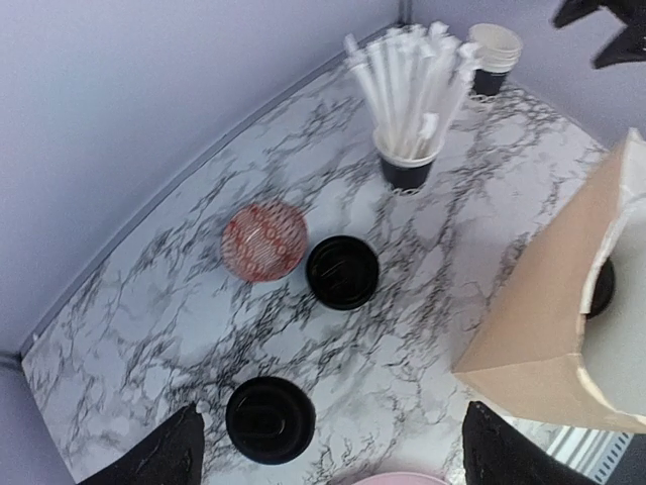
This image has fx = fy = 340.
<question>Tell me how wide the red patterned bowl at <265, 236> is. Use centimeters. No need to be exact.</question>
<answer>about 11 cm</answer>
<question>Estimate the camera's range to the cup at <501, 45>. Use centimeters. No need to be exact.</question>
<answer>about 43 cm</answer>
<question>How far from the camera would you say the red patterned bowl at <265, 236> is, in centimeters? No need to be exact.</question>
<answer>about 47 cm</answer>
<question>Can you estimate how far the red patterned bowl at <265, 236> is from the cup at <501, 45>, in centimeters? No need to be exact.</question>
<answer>about 48 cm</answer>
